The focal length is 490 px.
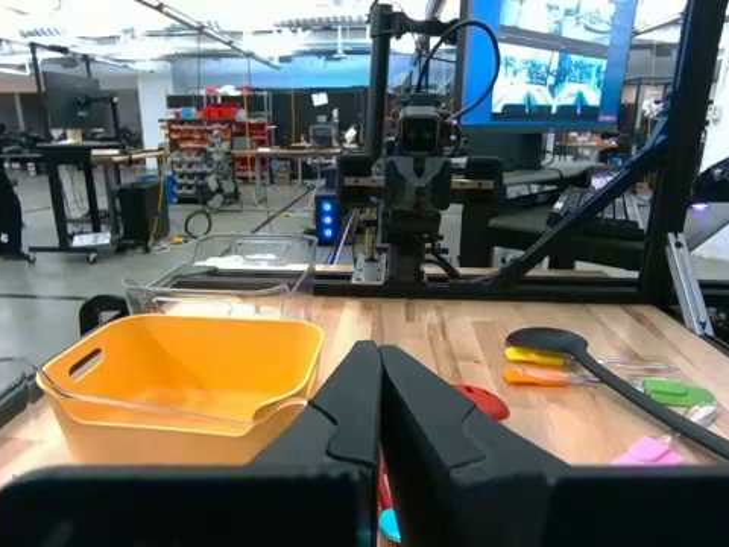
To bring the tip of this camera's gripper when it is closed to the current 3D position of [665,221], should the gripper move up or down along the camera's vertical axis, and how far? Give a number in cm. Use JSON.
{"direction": "up", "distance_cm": 9.2}

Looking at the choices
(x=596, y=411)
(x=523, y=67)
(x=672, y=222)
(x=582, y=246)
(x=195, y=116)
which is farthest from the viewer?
(x=195, y=116)

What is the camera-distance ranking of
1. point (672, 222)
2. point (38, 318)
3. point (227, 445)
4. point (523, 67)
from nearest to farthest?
point (227, 445) < point (672, 222) < point (523, 67) < point (38, 318)

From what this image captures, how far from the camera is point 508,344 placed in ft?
1.931

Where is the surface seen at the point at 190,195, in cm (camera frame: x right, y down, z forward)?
(-169.2, -75.9, 466.5)

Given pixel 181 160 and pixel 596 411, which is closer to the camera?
pixel 596 411

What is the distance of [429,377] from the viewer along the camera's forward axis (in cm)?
8.7

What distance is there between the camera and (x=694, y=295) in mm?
684

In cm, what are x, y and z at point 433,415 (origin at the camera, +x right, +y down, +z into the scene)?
(1.0, 2.1, 7.2)

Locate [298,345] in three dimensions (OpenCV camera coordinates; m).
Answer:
(-0.063, 0.067, 0.456)

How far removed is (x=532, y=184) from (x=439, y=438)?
1205 mm

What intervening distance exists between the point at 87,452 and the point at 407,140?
1.454 feet

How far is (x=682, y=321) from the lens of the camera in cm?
69.4

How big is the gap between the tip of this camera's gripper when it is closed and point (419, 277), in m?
0.646

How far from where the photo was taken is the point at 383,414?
0.088 m

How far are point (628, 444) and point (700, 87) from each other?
0.466 metres

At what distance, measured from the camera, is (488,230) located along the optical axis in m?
1.106

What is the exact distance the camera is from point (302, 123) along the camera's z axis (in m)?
4.717

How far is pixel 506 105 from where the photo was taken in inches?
41.77

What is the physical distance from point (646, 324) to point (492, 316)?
0.200 m

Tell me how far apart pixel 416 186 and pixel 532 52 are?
2.294 ft

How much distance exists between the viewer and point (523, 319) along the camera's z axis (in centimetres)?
68.2

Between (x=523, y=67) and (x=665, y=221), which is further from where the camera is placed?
(x=523, y=67)

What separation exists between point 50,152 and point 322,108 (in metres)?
2.359

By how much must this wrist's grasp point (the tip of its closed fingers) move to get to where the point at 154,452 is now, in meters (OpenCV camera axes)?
(-0.157, 0.111, 0.239)

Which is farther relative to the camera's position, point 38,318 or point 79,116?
point 79,116

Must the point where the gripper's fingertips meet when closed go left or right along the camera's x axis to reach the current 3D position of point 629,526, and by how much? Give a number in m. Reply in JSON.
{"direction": "right", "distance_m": 0.017}
